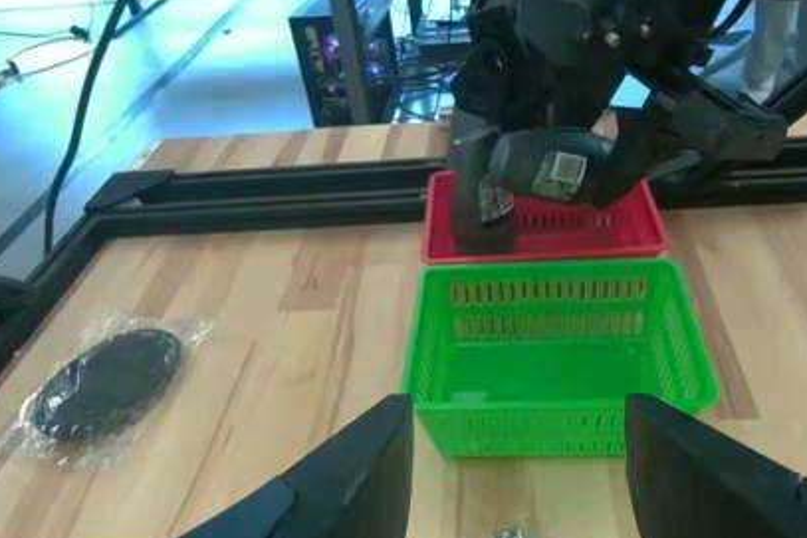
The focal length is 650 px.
Q: Of two statements, 'the black disc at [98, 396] is left of the centre' and 'the black disc is right of the centre', which is false, the first or the second?
A: the second
Q: Is the gripper's left side, from the camera's view, the side facing the black disc?
A: yes
